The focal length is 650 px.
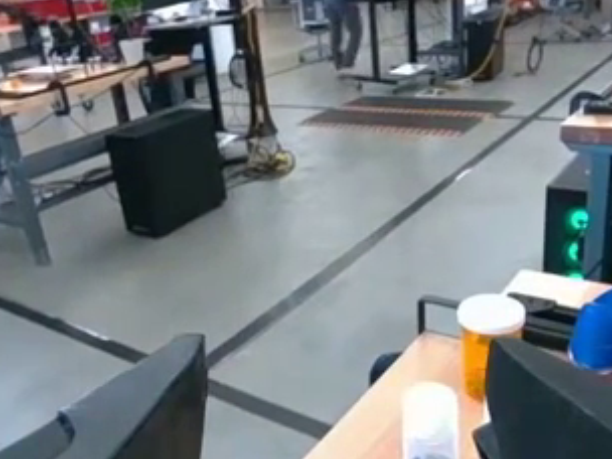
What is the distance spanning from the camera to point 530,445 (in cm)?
9.1

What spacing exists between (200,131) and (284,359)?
1.795m

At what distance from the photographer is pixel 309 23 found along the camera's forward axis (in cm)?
610.1

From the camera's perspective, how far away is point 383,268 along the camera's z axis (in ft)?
9.739

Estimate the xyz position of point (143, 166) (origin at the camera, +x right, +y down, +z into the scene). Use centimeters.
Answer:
(-86.4, -33.5, 348.1)

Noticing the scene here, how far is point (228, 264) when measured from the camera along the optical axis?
317.0 centimetres

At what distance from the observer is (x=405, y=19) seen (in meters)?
5.937

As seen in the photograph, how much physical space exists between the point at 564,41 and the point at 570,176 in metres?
4.802

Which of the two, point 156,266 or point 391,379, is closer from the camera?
point 391,379

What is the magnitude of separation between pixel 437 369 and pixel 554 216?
188.0 cm

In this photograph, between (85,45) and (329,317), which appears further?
(85,45)

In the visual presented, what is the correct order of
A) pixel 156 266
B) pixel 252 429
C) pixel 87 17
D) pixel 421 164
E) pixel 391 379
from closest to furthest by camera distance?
pixel 391 379 < pixel 252 429 < pixel 156 266 < pixel 87 17 < pixel 421 164

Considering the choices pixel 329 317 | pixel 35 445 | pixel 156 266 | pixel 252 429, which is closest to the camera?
pixel 35 445

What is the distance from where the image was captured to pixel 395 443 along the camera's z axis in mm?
435

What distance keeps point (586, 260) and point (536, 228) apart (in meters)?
1.414

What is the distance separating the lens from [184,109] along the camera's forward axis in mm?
3868

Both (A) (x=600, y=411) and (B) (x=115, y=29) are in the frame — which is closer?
(A) (x=600, y=411)

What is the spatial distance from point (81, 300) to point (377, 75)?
3.764m

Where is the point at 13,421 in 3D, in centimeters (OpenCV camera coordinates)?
(-99.8, 65.5, 217.5)

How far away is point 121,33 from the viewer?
3.593 meters

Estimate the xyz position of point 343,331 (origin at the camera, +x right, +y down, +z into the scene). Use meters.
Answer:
(0.142, 0.394, 2.510)

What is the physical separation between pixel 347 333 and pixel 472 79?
4.061 meters

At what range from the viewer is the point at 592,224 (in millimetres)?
1745
